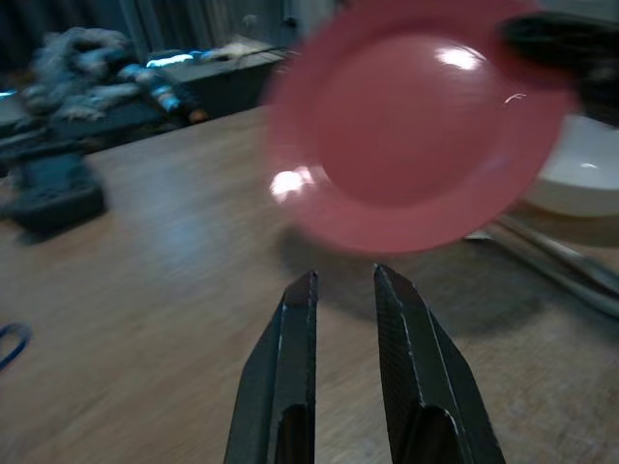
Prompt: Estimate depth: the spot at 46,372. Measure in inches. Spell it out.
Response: Eleven inches

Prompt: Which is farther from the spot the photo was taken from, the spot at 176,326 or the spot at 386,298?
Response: The spot at 176,326

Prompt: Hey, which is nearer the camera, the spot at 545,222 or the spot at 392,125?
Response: The spot at 392,125

